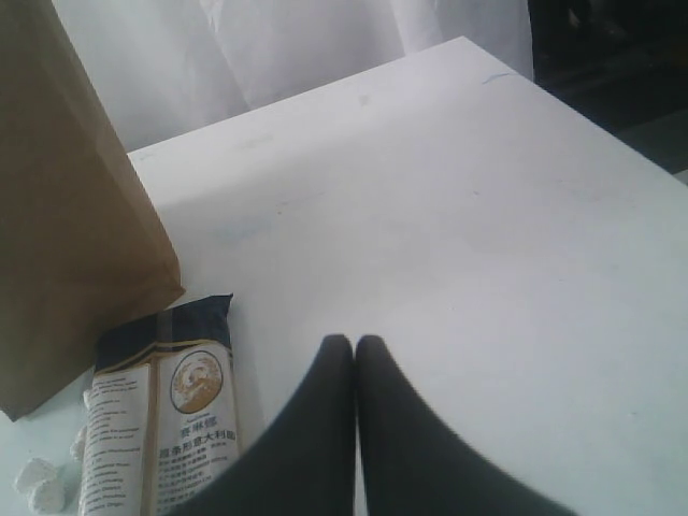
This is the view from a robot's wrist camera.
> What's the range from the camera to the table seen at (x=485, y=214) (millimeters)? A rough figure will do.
Roughly 403 mm
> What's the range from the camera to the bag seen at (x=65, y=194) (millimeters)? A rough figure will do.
Roughly 331 mm
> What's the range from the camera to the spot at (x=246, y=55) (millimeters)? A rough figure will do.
Roughly 705 mm
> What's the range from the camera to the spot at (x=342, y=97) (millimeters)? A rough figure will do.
Roughly 646 mm
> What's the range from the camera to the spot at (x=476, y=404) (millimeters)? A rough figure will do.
Roughly 282 mm
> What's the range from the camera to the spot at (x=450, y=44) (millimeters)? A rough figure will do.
Roughly 686 mm
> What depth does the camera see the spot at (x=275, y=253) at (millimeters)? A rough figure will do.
Roughly 430 mm
